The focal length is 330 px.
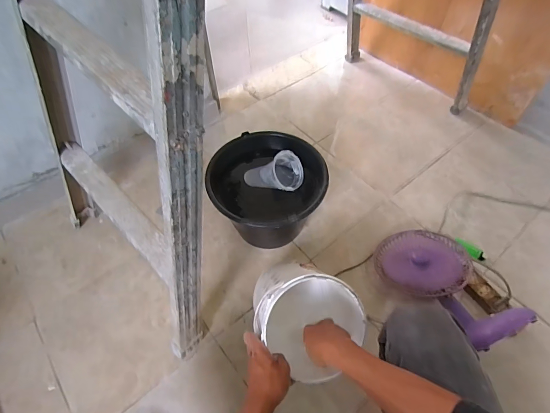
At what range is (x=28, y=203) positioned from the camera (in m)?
0.85

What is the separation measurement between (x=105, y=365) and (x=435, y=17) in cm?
134.0

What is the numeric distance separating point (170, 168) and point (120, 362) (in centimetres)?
51.2

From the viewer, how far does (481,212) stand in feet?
2.90

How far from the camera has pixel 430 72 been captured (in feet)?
3.85

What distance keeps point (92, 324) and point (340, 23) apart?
5.233ft

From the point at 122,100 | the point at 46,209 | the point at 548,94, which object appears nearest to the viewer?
the point at 122,100

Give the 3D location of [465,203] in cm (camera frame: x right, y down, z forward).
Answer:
(52.4, -0.7, 90.3)

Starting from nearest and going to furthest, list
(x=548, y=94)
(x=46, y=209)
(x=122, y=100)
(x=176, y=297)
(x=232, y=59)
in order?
(x=122, y=100) → (x=176, y=297) → (x=46, y=209) → (x=548, y=94) → (x=232, y=59)

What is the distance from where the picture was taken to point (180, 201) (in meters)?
0.43

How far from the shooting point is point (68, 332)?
717 millimetres

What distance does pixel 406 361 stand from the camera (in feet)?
1.46

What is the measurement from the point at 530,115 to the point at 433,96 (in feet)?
0.97

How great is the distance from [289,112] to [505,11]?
67.1cm

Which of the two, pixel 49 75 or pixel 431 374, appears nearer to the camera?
pixel 431 374

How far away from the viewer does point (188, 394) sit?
659 mm

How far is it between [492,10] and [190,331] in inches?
40.54

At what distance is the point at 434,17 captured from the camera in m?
1.06

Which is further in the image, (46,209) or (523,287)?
(46,209)

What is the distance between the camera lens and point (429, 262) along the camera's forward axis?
737 mm

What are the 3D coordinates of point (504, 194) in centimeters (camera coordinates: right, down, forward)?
(63.9, -3.3, 91.4)

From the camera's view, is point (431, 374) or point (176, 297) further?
point (176, 297)

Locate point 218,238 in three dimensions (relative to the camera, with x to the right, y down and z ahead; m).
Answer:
(-0.149, 0.086, 0.868)
